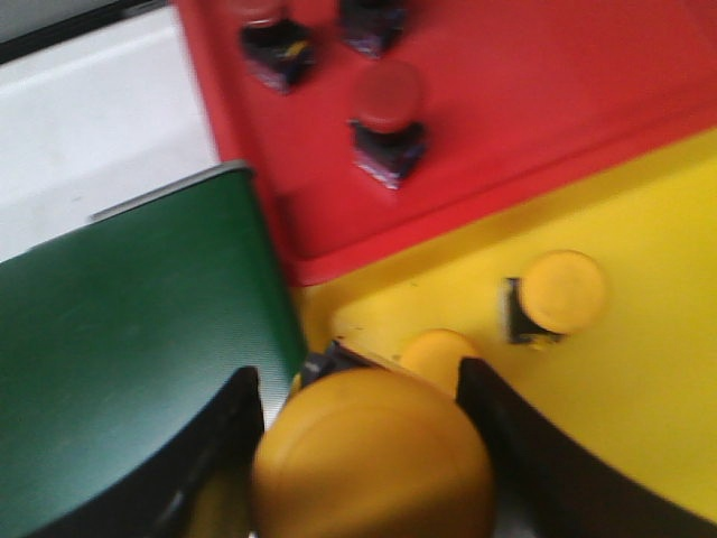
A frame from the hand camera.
The picture puts the spot at column 169, row 165 at a depth of 0.355 metres.
The difference in camera distance, the spot at column 260, row 29 minus the spot at column 610, row 489, is 0.243 metres.
The spot at column 705, row 110 sits 0.315 metres from the camera.
